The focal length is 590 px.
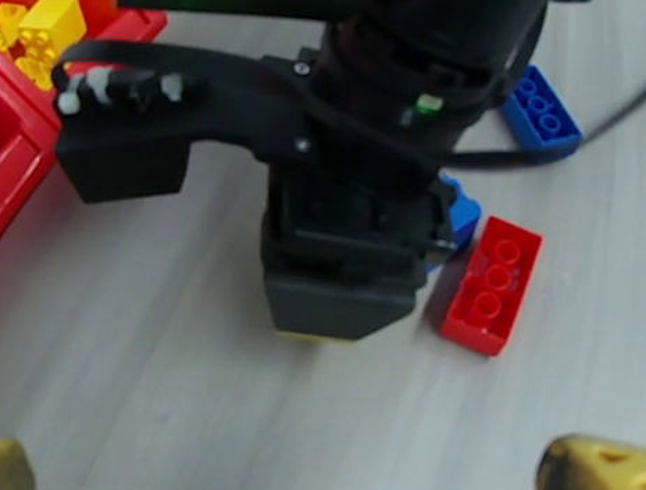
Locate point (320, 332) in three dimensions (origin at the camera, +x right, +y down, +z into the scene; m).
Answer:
(-0.001, 0.035, 0.234)

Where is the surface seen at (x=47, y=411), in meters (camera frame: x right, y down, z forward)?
(-0.135, 0.086, 0.258)

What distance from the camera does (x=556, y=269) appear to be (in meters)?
0.298

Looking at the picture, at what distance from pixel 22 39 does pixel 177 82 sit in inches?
9.87

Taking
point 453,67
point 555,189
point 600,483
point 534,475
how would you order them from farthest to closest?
point 555,189, point 534,475, point 453,67, point 600,483

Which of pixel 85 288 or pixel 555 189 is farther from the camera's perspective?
pixel 555 189

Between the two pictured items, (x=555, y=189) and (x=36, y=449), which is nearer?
(x=36, y=449)

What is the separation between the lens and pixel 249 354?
27.7 centimetres

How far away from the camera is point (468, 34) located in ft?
0.476

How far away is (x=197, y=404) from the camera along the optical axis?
26.3 centimetres

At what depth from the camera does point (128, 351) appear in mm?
276

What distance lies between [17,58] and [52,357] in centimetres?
23.4

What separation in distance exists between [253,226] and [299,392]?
95mm

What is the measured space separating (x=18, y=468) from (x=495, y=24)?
0.496ft

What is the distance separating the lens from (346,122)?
175 millimetres

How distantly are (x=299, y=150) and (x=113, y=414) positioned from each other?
163 millimetres

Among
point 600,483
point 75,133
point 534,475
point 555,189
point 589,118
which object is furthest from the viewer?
point 589,118

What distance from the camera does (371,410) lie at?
0.262 meters

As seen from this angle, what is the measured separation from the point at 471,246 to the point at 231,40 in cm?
22.4

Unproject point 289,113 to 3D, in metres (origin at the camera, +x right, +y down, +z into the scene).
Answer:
(-0.010, -0.042, 0.185)

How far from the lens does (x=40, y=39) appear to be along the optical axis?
0.343 m

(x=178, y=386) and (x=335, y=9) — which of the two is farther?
(x=178, y=386)

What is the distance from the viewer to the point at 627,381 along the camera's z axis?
0.264 m
